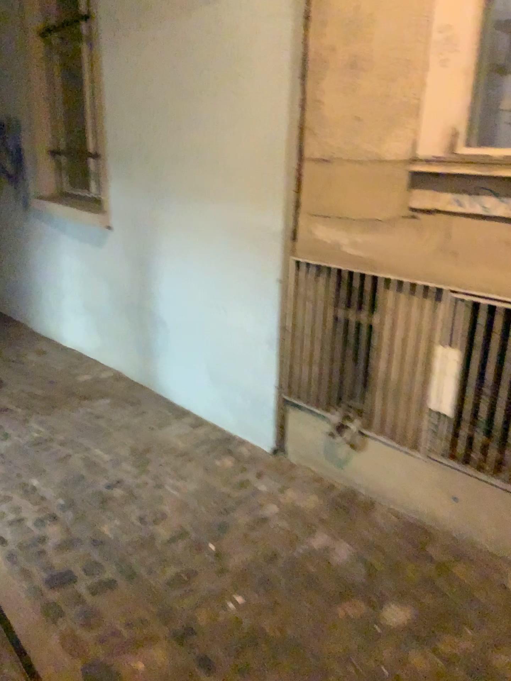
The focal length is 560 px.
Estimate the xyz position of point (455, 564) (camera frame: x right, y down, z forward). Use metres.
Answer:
(0.65, 0.75, 1.82)

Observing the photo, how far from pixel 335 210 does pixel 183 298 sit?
1.15 meters

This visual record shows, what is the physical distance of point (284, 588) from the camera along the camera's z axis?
1.77 meters

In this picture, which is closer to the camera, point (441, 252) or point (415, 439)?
point (441, 252)

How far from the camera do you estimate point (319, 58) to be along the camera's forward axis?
2.00 meters

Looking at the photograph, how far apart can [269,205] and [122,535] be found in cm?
138

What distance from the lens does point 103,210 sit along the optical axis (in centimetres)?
364

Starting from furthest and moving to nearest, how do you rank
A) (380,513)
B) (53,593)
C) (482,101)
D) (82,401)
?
(82,401), (380,513), (53,593), (482,101)

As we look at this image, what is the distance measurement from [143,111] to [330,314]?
1.62 meters

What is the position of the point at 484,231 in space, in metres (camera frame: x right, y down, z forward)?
(0.68, -0.30, 1.67)

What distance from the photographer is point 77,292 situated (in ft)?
14.2

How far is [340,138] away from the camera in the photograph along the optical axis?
2.00 metres

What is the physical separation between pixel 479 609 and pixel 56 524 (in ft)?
4.88

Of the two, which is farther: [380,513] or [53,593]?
[380,513]

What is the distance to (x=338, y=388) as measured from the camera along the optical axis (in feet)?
7.40

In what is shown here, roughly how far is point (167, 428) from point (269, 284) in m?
1.04

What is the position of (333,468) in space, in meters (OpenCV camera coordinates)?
(0.32, 0.56, 2.33)

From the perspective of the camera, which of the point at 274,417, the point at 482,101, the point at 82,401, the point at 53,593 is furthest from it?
the point at 82,401

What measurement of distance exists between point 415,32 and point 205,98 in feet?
3.56

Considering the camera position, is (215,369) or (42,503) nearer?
(42,503)

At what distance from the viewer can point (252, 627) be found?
1619mm

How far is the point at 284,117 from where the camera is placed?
2117 mm

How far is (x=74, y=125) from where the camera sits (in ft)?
13.8
